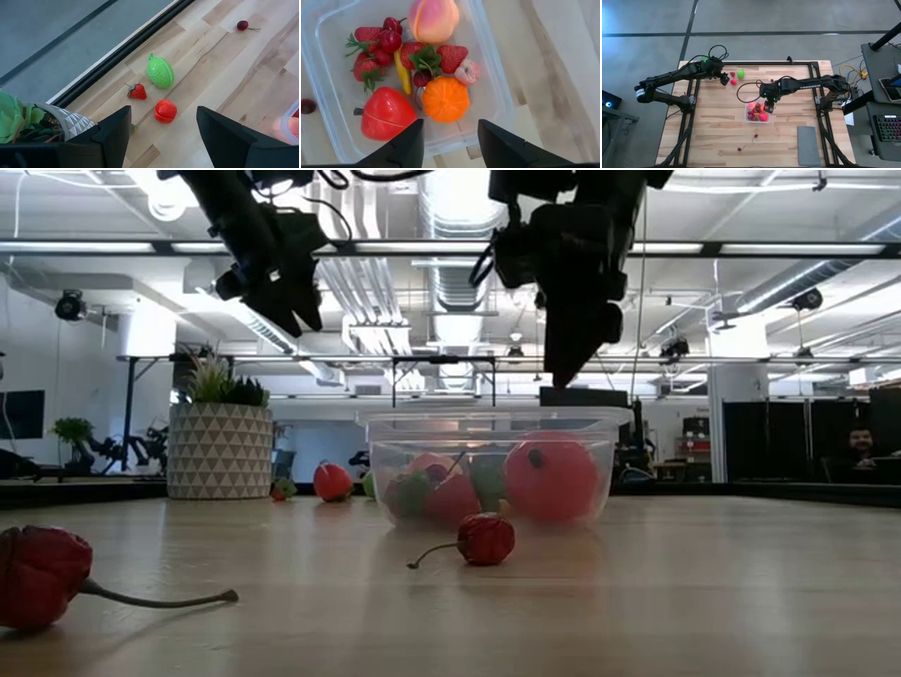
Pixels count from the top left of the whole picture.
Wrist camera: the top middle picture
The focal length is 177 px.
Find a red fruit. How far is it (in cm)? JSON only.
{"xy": [387, 114], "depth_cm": 17.6}
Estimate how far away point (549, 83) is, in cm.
20.4
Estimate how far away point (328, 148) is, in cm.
24.3
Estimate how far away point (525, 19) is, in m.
0.203
